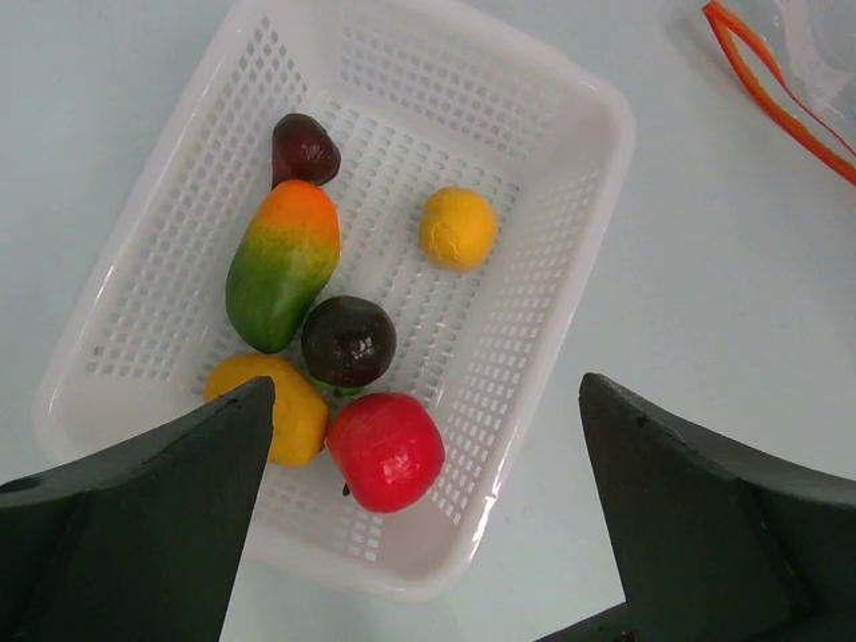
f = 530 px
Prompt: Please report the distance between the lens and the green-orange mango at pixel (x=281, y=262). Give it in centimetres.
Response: about 34.4 centimetres

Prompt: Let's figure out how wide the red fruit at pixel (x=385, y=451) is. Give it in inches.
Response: about 2.6 inches

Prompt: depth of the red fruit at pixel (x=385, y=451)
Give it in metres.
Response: about 0.324 metres

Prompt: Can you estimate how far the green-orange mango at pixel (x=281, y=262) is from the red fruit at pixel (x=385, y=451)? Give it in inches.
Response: about 5.5 inches

